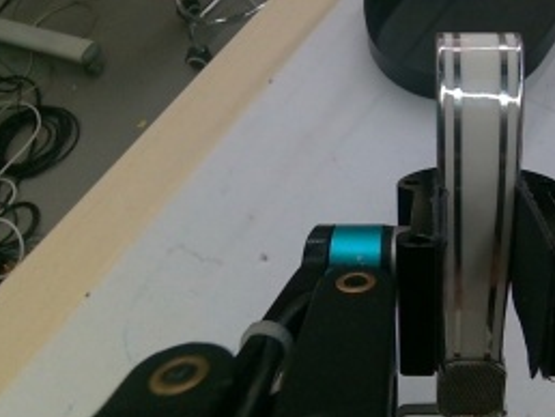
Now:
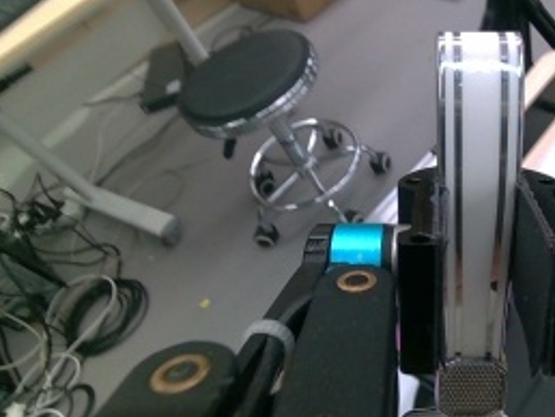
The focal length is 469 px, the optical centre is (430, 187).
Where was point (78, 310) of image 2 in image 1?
[1, 137]
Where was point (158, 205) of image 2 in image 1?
[71, 32]
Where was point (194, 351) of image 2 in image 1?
on the gripper
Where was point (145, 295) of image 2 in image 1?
[74, 121]
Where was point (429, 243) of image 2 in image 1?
on the gripper
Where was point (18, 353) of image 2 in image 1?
out of view
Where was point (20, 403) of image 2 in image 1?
out of view
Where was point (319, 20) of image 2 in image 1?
out of view
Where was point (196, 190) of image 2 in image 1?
[114, 20]
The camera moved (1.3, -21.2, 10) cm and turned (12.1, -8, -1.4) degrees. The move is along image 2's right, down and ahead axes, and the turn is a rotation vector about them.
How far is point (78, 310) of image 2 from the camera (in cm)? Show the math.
Match in image 1: (1, 137)
Lens distortion: small
With the camera's turn undone = (1, 137) rotated by (-12.1, 8, 1.4) degrees = (109, 228)
Parallax in y = 228 − 310 = -82 px
Pixels from centre = 228 − 187 = 41 px
Depth = (focal length × move down − pixels from centre × move ahead) / parallax = (469 × (-21.2) − 41 × 10) / (-82) = (-9942.8 − 410) / (-82) = -10352.8 / (-82) = 126.3 cm
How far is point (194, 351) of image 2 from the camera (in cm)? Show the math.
Match in image 1: it moves with the camera, so can't triangulate
Depth ≈ 6.0 cm
